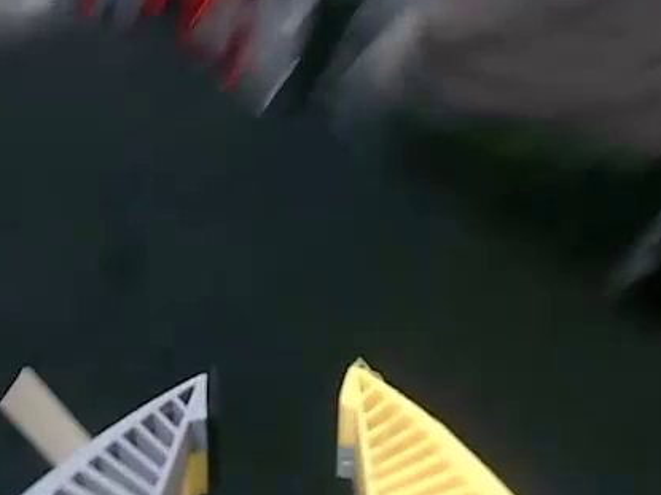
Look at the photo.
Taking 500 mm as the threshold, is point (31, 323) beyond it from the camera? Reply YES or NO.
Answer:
NO.
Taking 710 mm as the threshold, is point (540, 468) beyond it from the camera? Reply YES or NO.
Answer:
NO.
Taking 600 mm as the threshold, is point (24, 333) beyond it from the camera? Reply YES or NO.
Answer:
NO.
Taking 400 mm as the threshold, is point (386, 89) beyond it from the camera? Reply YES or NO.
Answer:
YES.
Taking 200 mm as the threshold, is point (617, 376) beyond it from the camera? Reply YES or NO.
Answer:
YES.
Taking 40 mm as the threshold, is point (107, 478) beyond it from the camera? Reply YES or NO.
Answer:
YES.
